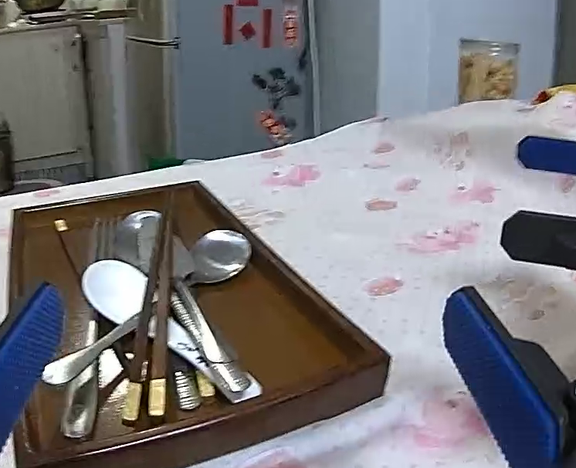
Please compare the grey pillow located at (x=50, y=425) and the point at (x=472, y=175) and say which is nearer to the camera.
Not in view.
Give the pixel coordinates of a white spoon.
(x=116, y=287)
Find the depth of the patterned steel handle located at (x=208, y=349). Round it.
Approximately 24 centimetres.
